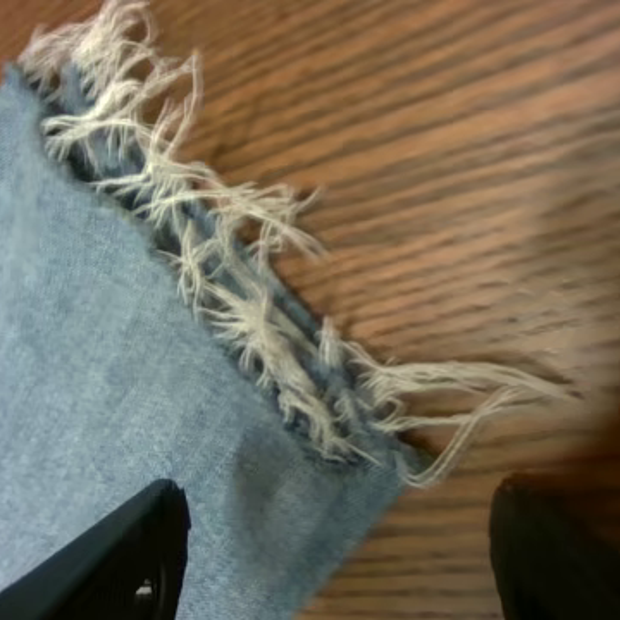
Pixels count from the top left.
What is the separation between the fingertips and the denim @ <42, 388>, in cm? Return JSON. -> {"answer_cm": 9.7}
